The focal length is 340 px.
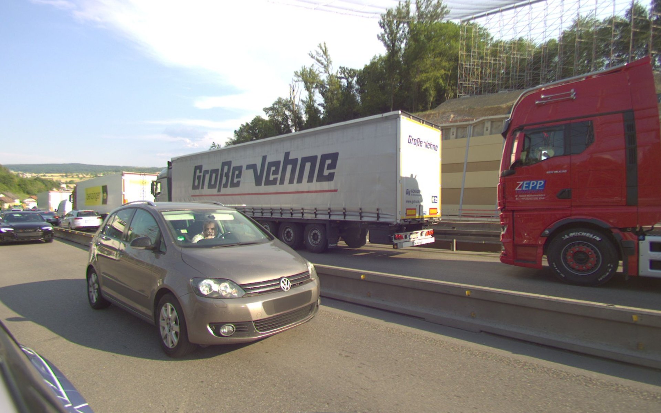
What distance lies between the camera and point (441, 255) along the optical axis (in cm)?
1067

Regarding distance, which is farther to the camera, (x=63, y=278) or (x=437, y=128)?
(x=437, y=128)

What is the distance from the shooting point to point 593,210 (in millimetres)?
6079

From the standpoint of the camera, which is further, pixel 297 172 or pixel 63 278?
pixel 297 172

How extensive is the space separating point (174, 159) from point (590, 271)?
17446mm

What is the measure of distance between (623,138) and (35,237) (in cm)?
2122

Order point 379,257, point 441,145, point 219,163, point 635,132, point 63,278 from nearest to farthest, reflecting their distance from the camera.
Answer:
point 635,132 → point 63,278 → point 379,257 → point 441,145 → point 219,163

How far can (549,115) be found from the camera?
259 inches

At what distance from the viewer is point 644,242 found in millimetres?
5672

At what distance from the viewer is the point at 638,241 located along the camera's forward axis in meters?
5.63

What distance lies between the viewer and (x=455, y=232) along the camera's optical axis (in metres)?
11.1

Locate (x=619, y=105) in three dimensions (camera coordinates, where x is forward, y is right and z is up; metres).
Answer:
(5.90, 5.05, 1.67)

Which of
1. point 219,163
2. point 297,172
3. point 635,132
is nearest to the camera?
point 635,132

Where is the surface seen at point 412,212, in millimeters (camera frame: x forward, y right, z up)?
(9350, 2370, -197)

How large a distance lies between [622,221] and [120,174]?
26056mm

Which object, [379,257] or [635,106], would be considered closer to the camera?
[635,106]

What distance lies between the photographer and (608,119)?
599cm

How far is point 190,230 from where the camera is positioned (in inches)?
244

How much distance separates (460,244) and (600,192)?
6.22m

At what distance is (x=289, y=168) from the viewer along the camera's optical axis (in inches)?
468

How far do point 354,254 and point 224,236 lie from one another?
6.37m

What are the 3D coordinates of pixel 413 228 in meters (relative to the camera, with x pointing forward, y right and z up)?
(10.89, 2.80, -0.70)

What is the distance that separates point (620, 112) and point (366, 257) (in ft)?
21.2
